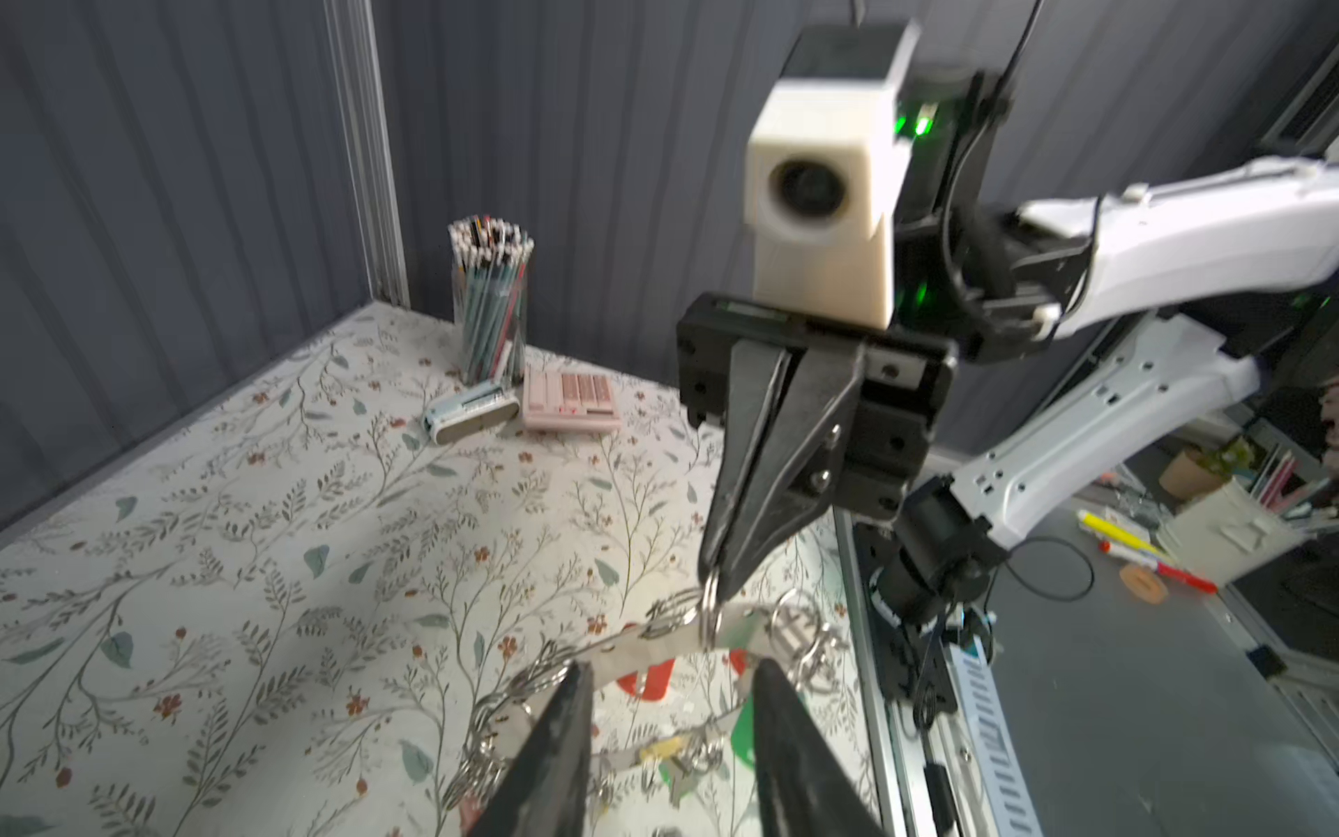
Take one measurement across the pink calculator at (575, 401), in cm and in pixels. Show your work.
True size ≈ 11.5 cm
Endpoints: (523, 398), (615, 404)
Apparent size = √((615 − 523)² + (404 − 398)²) = 92 px
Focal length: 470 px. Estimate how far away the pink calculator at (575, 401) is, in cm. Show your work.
Depth = focal length × true size / apparent size = 470 × 11.5 / 92 = 58.8 cm
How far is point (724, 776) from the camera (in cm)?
35.8
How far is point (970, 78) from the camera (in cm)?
18.6
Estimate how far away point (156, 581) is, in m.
0.369
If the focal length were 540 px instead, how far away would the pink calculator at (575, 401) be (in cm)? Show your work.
Depth = focal length × true size / apparent size = 540 × 11.5 / 92 = 67.5 cm
